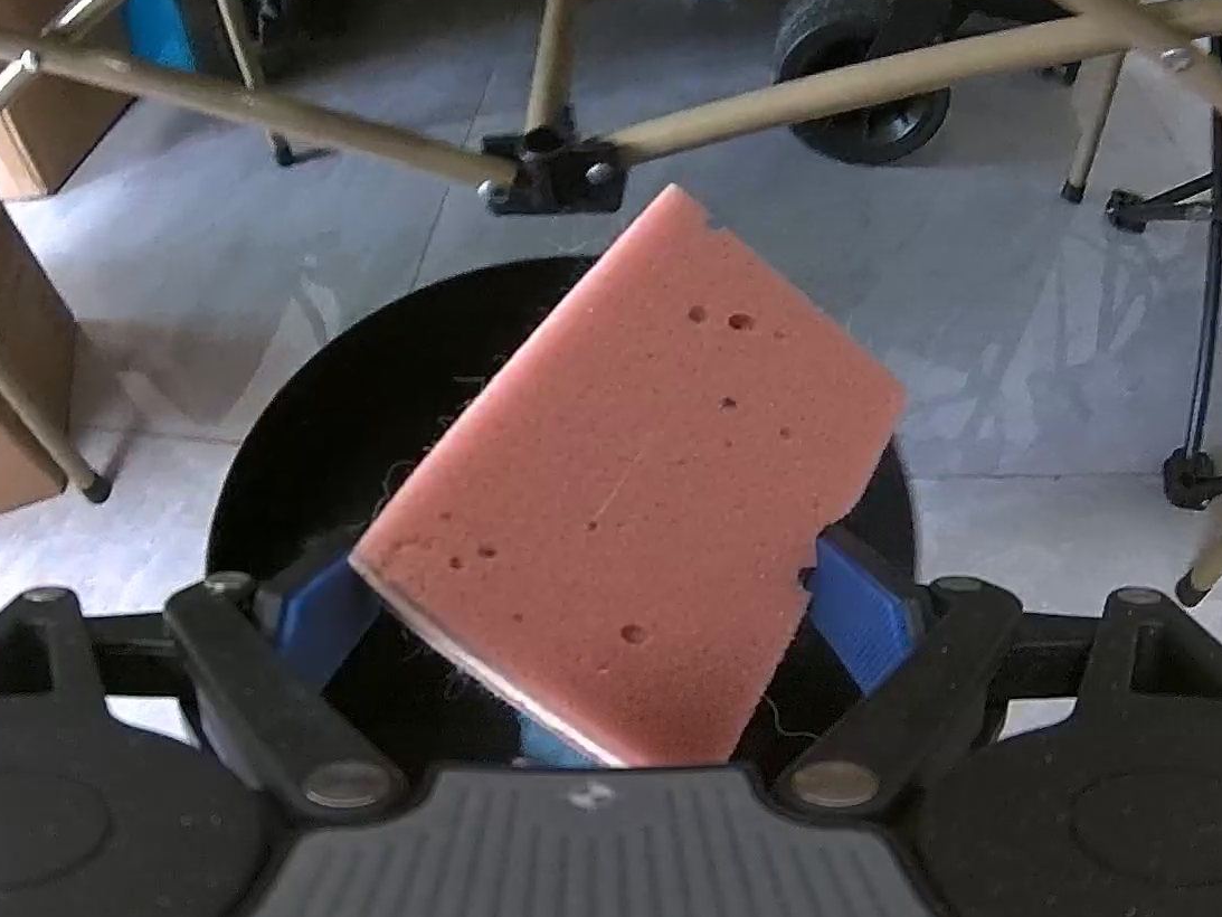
direction to move the black bin at 281,466 to reach the pink sponge at 650,500, left or right: right
the depth move for the pink sponge at 650,500 to reach the black bin at 281,466, relative to the camera, is farther
